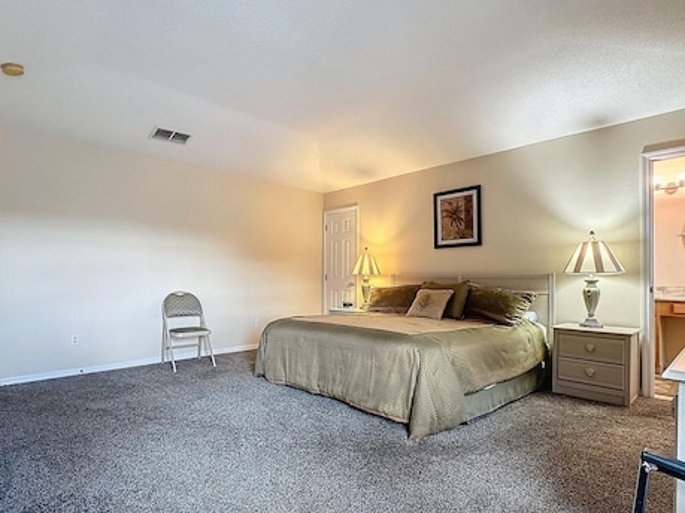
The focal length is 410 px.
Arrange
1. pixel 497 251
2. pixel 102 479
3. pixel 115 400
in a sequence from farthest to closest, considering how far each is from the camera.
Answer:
pixel 497 251 → pixel 115 400 → pixel 102 479

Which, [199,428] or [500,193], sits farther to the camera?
[500,193]

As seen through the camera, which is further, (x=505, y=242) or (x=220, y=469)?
(x=505, y=242)

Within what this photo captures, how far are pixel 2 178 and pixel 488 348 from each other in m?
4.46

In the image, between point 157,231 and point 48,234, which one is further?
point 157,231

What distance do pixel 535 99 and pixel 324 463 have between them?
329 cm

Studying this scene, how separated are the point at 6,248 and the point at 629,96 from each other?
18.0ft

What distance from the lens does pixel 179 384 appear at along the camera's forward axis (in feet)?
12.0

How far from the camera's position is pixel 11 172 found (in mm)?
3601

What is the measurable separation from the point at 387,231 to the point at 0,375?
4.47 m

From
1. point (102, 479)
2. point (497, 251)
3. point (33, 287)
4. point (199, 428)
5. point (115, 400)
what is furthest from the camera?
point (497, 251)

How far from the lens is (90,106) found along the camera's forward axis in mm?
3563

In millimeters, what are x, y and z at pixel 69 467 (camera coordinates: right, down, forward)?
(-1449, 1120, 1993)

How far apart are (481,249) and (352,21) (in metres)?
2.83

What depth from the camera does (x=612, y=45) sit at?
9.52 ft

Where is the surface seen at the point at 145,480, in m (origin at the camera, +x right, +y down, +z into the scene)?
(-0.98, 1.12, 1.90)

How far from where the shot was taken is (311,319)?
382cm

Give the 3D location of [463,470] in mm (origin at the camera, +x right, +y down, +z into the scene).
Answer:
(620, 1121, 2123)

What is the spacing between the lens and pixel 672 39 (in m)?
2.84

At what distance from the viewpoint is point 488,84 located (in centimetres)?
344

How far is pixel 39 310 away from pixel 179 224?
1.72 metres

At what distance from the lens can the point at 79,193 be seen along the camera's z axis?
4041 millimetres

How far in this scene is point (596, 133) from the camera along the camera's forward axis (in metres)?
3.93
